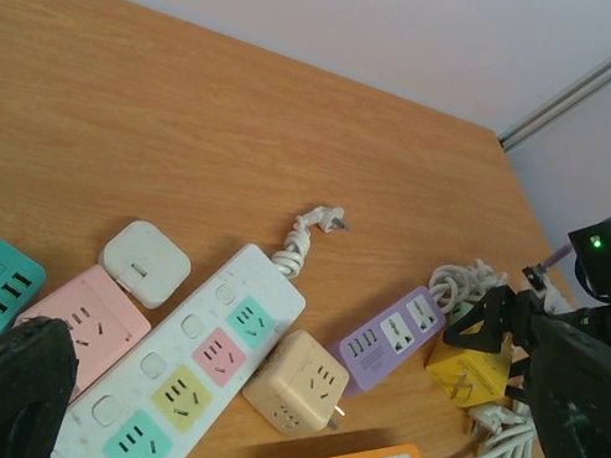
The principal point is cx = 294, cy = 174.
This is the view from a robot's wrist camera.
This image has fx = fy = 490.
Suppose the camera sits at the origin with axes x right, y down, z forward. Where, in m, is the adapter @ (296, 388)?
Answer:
0.002, 0.160, 0.362
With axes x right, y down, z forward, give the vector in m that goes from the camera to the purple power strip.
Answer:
0.081, 0.164, 0.462
